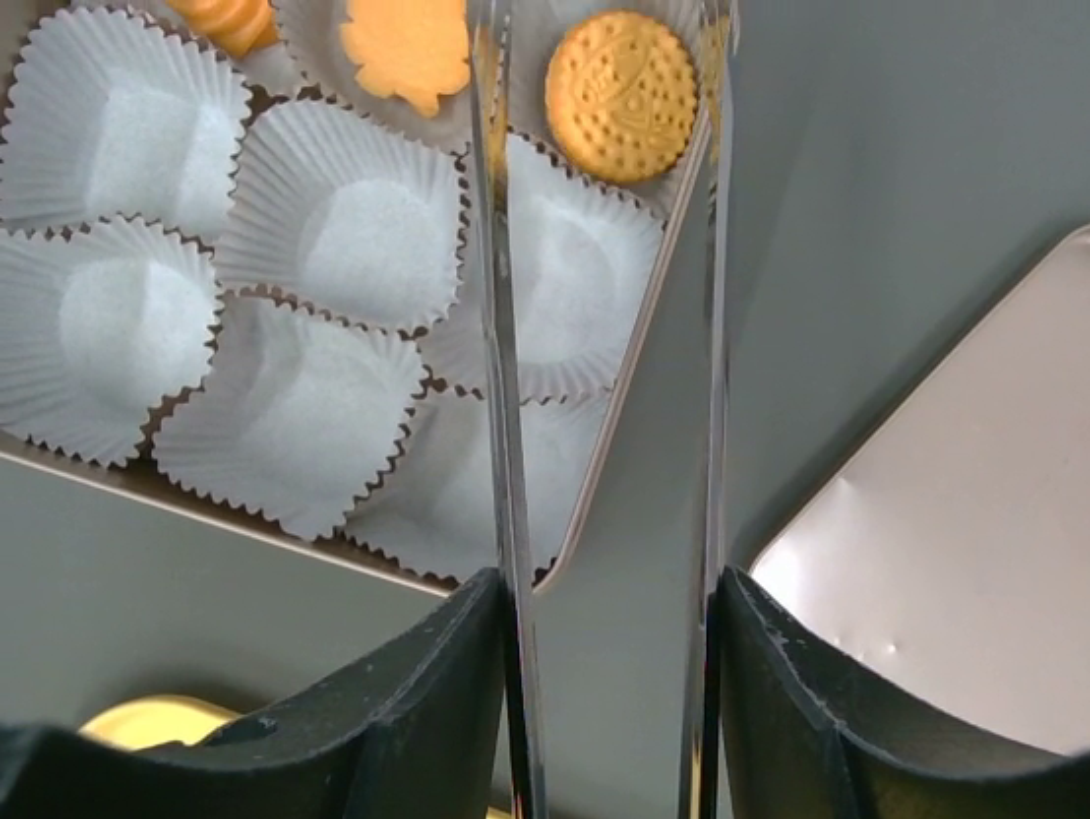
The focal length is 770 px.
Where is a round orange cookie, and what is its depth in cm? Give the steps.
Pixel: (622, 99)
Endpoints: (545, 96), (695, 96)
Size in the image = 695 - 545 = 150 px
Real size ≈ 4.6 cm
Distance from the camera = focal length × real size / size in the image = 770 × 4.6 / 150 = 23.6 cm
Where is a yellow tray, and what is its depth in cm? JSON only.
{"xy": [142, 723], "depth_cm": 24.8}
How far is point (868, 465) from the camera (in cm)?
25.9
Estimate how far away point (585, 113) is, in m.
0.231
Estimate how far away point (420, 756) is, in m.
0.080
